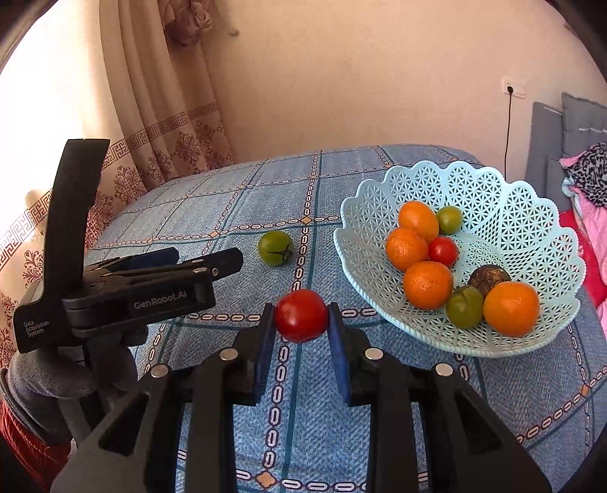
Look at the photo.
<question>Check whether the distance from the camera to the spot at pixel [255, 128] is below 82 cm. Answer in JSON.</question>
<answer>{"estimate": false}</answer>
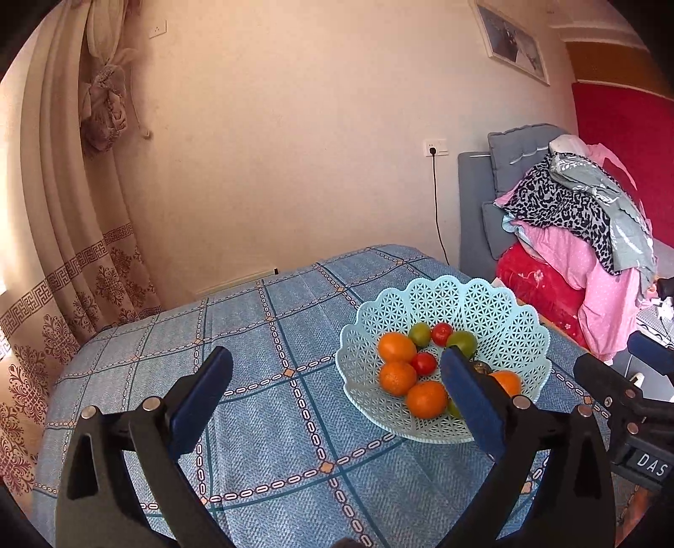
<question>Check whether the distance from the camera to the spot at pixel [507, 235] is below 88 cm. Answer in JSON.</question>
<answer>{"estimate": false}</answer>
